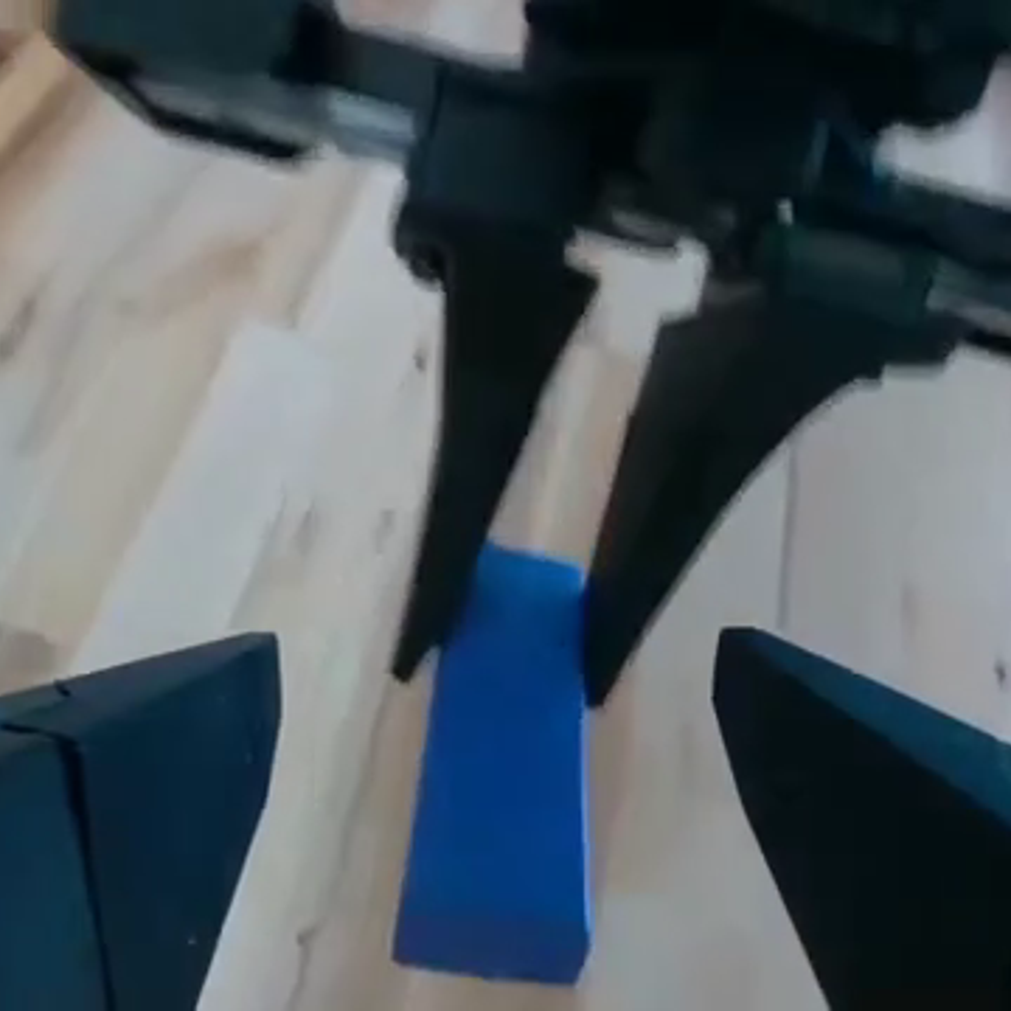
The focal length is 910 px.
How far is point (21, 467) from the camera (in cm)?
32.2
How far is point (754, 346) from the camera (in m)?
0.134
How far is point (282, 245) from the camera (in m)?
0.386
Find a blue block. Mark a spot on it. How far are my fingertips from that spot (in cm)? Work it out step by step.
Where the fingertips would meet: pixel (498, 674), depth ≈ 11.0 cm
Blue block: pixel (495, 902), depth ≈ 12.3 cm
Forward = object depth − fingertip depth = 12.3 − 11.0 = 1.3 cm
Right of the fingertips ≈ 0.1 cm
Down from the fingertips ≈ 3.4 cm
Distance = √(forward² + right² + down²) = √(1.3² + 0.1² + 3.4²) = 3.6 cm
